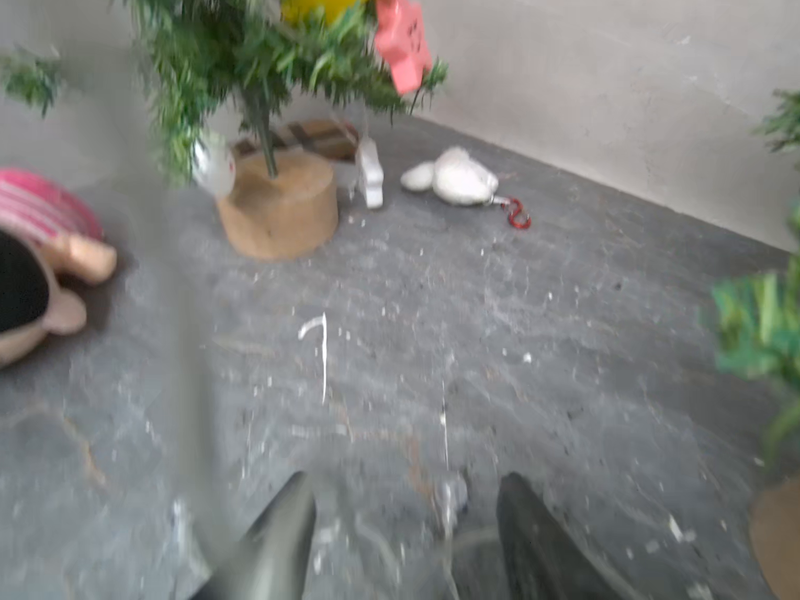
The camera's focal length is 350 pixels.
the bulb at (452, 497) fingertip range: 0.11 metres
